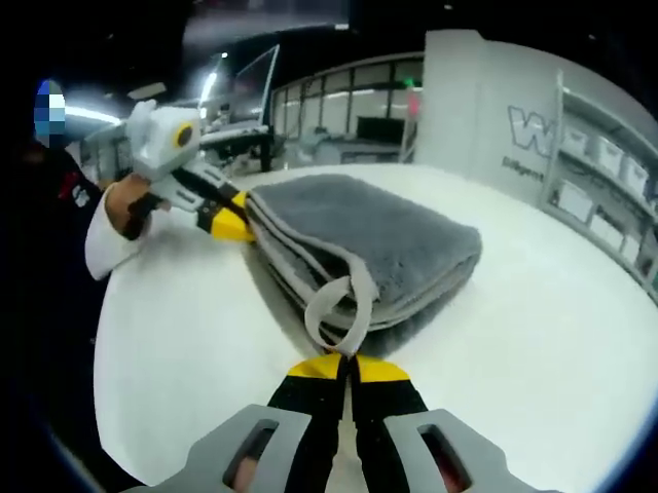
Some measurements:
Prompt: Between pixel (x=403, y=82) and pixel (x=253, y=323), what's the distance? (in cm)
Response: Roughly 394.8 cm.

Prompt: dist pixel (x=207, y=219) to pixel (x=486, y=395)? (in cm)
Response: Roughly 26.7 cm.

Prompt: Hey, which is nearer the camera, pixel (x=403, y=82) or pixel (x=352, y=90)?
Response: Pixel (x=403, y=82).

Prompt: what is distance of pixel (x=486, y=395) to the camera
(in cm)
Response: Roughly 9.6 cm.

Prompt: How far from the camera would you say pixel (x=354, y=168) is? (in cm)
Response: Roughly 65.3 cm.

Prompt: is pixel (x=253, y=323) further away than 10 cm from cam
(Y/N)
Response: Y.

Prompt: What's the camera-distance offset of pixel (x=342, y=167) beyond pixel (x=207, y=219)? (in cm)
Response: Roughly 47.5 cm.

